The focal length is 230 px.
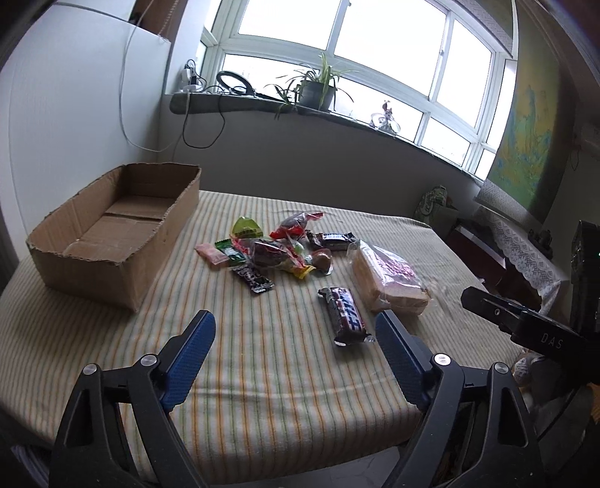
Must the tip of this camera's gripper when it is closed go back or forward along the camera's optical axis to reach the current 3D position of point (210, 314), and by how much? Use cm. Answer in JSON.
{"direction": "back", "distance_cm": 2.6}

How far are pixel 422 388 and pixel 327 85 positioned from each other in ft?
2.743

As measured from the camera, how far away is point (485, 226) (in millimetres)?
968

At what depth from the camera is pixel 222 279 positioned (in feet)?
0.800

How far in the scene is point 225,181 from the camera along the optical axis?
76.3 cm

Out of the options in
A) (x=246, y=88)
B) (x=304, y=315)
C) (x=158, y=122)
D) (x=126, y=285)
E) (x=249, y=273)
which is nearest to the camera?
(x=126, y=285)

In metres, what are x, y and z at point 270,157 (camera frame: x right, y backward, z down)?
(-0.088, -0.743, -0.315)

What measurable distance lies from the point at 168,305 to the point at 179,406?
0.329ft

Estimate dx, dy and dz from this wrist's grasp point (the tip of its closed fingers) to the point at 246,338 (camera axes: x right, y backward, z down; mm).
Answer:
(-43, -61, 43)

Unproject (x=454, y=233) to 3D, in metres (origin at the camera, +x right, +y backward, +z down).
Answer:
(0.694, -0.837, -0.074)

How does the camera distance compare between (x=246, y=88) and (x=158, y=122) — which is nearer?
(x=158, y=122)

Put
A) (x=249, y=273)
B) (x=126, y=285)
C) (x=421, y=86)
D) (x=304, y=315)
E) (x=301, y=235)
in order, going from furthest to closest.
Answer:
(x=421, y=86), (x=301, y=235), (x=249, y=273), (x=304, y=315), (x=126, y=285)

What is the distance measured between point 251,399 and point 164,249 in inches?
7.02

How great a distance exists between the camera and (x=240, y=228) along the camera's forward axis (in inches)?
11.60

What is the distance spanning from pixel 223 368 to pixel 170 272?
0.418 ft

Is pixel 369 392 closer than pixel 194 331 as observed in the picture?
No

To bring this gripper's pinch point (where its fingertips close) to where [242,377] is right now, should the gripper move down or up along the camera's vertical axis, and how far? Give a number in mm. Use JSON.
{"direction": "down", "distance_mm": 65}

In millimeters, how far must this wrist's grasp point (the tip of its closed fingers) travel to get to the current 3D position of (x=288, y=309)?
105

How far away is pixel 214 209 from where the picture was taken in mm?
360

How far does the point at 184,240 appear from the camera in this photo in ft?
0.921

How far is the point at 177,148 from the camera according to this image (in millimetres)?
663

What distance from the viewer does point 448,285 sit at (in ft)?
1.114

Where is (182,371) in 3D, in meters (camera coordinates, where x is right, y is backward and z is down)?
(-0.042, -0.069, 0.045)

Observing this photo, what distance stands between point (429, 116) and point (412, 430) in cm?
191.7

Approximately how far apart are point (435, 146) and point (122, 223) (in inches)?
80.38

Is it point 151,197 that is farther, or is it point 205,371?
point 151,197

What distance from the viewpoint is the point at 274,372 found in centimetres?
16.8
